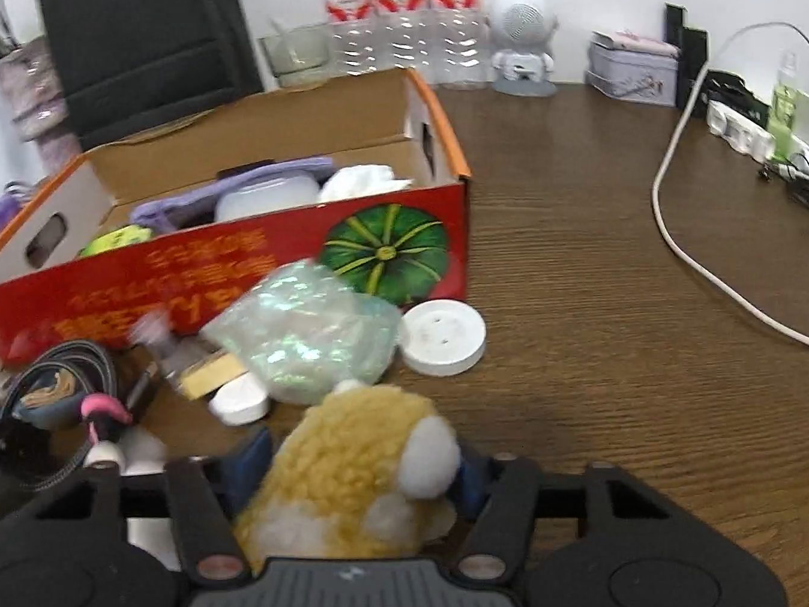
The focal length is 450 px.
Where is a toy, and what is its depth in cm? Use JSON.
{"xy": [356, 484], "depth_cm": 10.0}
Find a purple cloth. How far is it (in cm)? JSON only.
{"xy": [163, 216], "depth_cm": 27.2}
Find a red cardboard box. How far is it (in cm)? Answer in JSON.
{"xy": [399, 246], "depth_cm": 19.1}
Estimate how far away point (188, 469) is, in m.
0.087
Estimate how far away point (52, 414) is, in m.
0.194
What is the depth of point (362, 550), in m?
0.094
